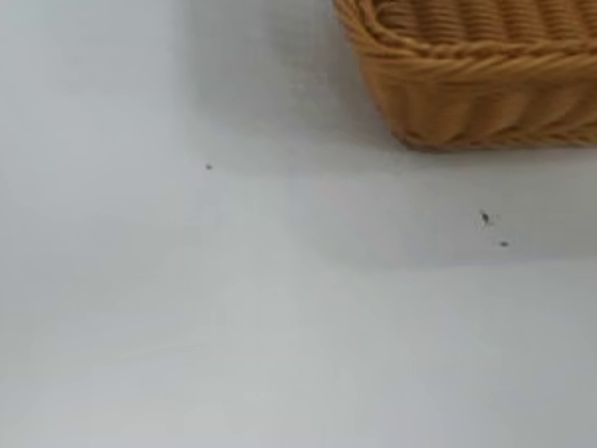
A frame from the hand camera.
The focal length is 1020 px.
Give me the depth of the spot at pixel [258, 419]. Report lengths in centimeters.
about 32.2 cm

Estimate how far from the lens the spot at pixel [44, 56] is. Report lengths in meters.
about 0.414 m

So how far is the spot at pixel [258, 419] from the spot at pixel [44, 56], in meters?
about 0.181 m

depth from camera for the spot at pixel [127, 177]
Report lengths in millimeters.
about 379 mm

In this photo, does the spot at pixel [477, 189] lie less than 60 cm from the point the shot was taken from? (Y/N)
Y

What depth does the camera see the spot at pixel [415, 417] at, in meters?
about 0.325 m

